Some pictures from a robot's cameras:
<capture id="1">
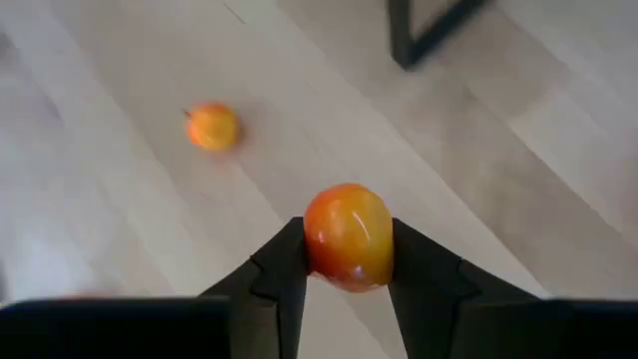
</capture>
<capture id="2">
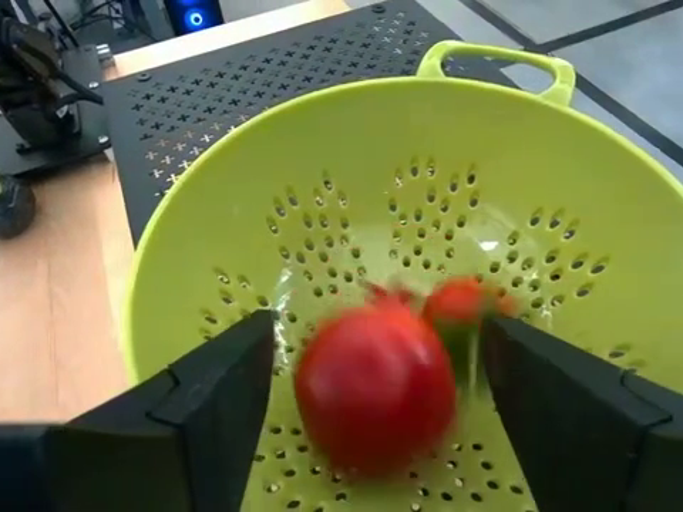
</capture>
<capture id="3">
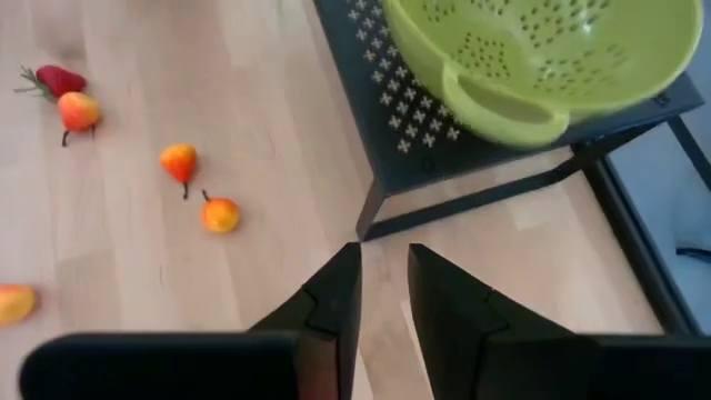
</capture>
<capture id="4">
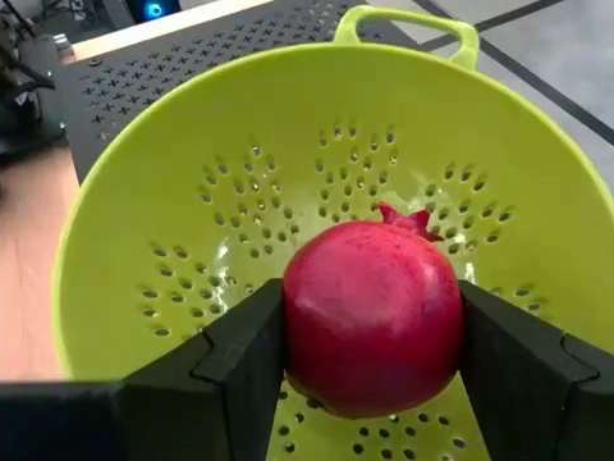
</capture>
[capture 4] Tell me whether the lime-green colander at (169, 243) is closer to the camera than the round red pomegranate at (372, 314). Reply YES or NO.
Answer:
NO
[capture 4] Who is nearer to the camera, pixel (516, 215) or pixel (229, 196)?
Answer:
Pixel (516, 215)
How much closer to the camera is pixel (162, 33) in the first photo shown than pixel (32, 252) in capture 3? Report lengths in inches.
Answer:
2.5in
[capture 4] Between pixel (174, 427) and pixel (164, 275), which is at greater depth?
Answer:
Pixel (164, 275)
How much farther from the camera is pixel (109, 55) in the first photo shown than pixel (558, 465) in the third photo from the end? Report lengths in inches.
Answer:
7.2in
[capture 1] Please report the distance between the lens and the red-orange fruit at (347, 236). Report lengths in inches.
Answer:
3.4in
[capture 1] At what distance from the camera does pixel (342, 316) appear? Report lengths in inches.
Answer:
7.8in
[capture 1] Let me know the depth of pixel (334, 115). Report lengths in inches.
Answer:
8.4in
